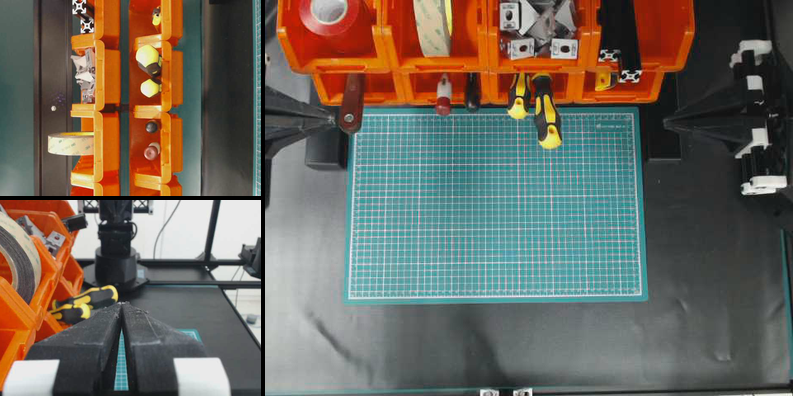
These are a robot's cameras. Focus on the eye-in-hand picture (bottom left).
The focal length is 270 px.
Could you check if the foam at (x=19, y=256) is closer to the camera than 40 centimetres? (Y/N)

Y

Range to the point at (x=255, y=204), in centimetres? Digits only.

187.3

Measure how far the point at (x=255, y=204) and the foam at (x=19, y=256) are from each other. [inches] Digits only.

78.6

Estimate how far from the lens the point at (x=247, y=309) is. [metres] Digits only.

2.063

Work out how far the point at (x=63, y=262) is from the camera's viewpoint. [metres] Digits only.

0.356

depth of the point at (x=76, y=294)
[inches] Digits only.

18.3

